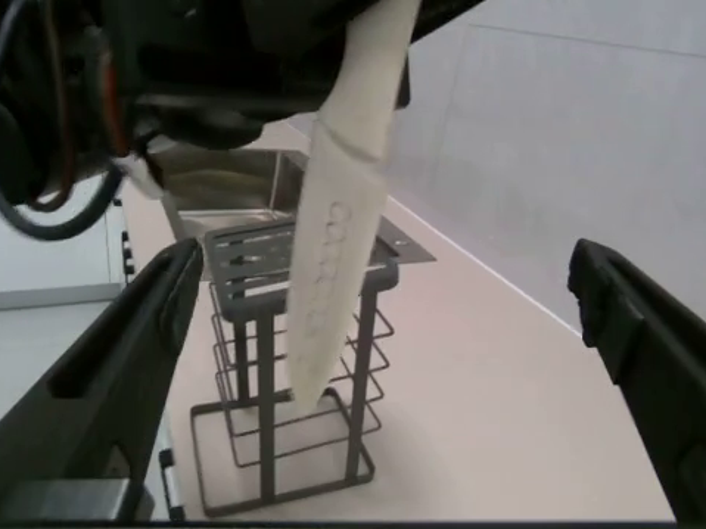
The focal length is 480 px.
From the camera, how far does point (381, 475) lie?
0.421m

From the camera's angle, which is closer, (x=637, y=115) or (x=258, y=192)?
(x=637, y=115)

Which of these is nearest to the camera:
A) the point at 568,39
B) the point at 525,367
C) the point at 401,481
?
the point at 401,481

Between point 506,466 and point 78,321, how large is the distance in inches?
67.01

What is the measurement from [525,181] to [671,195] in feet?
0.835

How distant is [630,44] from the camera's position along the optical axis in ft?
2.148

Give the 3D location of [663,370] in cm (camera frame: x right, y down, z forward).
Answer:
(5.6, 1.9, 8.6)

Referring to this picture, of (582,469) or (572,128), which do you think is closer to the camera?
(582,469)

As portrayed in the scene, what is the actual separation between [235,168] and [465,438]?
37.86 inches

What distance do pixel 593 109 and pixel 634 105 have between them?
0.213 feet

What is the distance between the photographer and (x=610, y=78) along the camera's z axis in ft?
2.246

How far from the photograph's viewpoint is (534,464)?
1.494 ft

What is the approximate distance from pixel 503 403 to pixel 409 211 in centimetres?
57.4

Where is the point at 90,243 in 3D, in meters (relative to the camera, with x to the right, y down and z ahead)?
(-0.936, -0.073, 1.701)

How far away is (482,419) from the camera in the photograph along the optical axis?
0.502 meters

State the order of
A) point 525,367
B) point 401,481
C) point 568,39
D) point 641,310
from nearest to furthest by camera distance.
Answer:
1. point 641,310
2. point 401,481
3. point 525,367
4. point 568,39

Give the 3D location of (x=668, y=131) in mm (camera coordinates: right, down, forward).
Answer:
(414, -174, 620)

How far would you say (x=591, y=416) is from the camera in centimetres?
52.9

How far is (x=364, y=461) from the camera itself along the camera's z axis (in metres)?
0.431

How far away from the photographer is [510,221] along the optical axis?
2.908 feet

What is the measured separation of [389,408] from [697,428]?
43.8 cm

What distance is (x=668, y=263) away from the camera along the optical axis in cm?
63.6

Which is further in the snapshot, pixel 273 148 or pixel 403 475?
pixel 273 148
